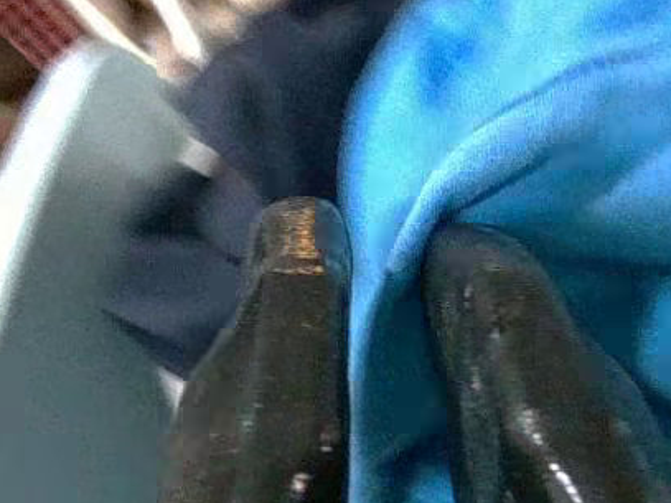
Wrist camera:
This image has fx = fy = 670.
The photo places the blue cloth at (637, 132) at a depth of 90 millimeters.
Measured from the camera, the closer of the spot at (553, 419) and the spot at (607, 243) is the spot at (553, 419).
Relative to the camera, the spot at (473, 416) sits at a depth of 66 millimeters.
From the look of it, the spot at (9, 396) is 237 millimeters from the camera.
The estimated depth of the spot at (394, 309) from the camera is 89 millimeters.
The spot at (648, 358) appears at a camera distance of 94 millimeters.
